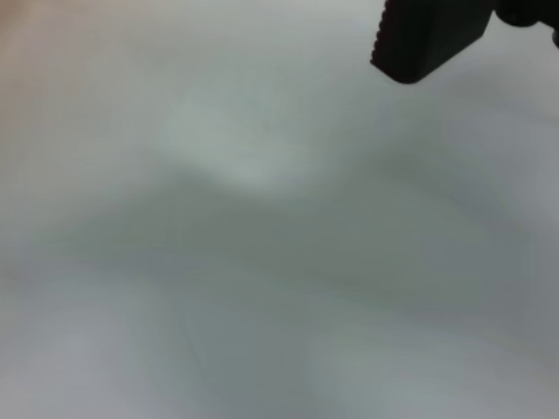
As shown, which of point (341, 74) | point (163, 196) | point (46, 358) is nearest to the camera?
point (46, 358)

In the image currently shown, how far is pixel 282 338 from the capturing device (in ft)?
0.74

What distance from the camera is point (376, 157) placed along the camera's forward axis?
260mm

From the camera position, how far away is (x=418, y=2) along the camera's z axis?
0.13 metres

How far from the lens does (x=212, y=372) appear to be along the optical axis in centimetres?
21.7

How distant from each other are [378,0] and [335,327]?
119 millimetres

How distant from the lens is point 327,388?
0.22 m

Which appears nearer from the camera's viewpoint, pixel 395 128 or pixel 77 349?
pixel 77 349

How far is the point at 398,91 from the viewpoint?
0.27 meters

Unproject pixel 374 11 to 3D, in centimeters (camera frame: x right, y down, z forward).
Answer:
(3.1, -6.5, 28.8)

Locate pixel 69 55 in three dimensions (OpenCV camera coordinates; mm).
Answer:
(-63, -46, 251)

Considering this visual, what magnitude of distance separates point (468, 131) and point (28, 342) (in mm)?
149

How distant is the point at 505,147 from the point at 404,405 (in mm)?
93

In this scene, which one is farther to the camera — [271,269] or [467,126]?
[467,126]

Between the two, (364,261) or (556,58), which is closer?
(364,261)

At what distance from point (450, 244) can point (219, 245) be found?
6.8 cm

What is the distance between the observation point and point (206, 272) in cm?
22.9

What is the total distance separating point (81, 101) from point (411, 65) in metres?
0.13

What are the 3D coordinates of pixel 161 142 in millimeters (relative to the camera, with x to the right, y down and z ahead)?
(-34, -20, 244)

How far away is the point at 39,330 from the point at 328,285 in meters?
0.08

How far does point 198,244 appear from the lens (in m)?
0.23

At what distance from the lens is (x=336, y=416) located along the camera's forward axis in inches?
8.66

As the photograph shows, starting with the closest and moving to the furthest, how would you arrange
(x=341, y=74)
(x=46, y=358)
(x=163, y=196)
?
(x=46, y=358), (x=163, y=196), (x=341, y=74)
